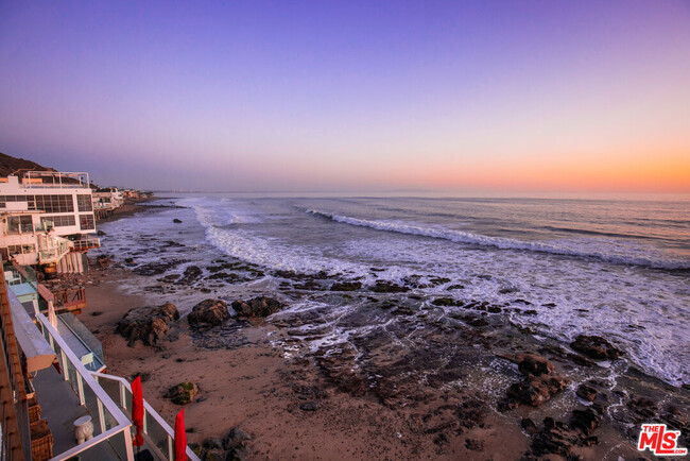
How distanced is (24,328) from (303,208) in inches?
2832

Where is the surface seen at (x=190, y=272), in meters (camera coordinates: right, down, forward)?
(-9.75, 2.65, 19.38)

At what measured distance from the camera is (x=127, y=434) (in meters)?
3.48

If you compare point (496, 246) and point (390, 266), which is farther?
point (496, 246)

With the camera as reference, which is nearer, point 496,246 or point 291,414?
point 291,414

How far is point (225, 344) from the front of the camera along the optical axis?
34.7 ft

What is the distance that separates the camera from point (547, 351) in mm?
10281

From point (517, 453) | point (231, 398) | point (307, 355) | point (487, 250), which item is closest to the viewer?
point (517, 453)

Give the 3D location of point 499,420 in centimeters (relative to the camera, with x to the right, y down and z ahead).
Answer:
(357, 438, 709)

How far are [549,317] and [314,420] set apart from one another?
434 inches

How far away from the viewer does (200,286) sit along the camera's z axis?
16.8 metres

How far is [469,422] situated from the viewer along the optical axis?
699cm

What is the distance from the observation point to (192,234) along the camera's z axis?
36.2 metres

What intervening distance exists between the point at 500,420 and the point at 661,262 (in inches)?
902

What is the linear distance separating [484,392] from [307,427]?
15.4 feet

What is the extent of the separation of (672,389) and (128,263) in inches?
1082

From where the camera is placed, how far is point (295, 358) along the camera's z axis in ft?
32.0

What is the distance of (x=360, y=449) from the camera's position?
621cm

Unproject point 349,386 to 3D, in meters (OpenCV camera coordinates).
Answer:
(0.13, 4.21, 8.30)

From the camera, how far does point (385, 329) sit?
1183 cm

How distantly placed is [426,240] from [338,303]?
19747mm

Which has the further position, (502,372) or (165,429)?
(502,372)

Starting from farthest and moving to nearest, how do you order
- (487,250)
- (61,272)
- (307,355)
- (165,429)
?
(487,250) > (61,272) > (307,355) > (165,429)
